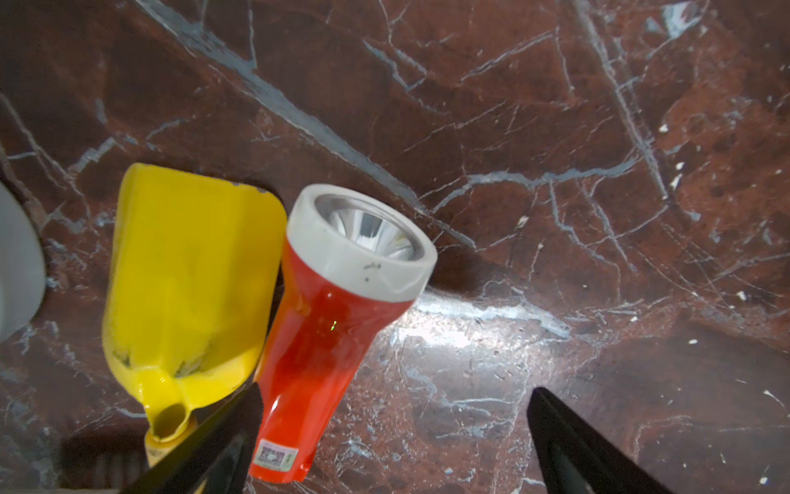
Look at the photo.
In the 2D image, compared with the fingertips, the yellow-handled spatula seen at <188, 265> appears higher.
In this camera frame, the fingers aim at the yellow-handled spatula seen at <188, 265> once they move up.
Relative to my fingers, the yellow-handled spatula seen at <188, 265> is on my left.
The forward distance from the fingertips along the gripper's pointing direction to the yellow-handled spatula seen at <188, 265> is 2.8 cm.
